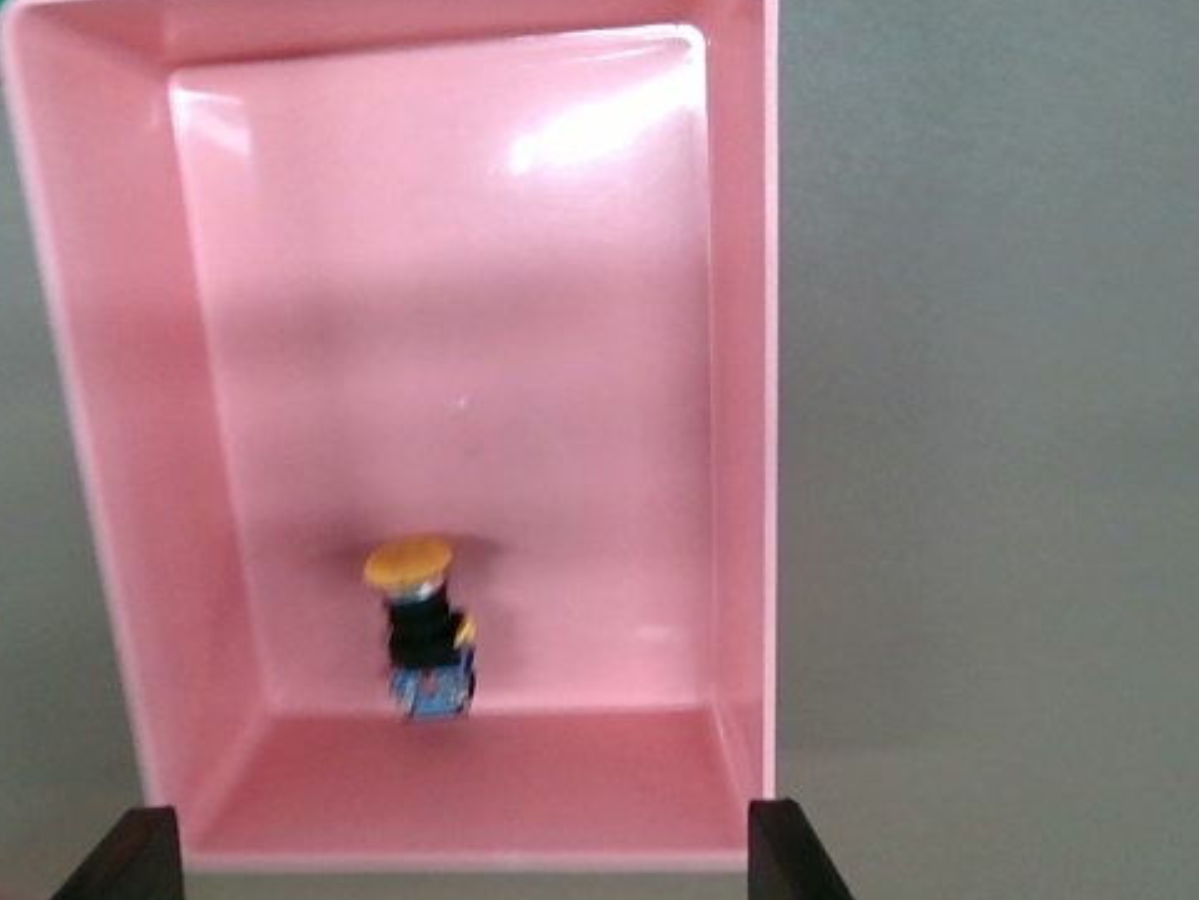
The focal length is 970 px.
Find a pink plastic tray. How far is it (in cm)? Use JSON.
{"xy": [410, 258], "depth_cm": 40.7}
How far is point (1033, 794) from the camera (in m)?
0.46
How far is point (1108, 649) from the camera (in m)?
0.43
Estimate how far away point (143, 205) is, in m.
0.38
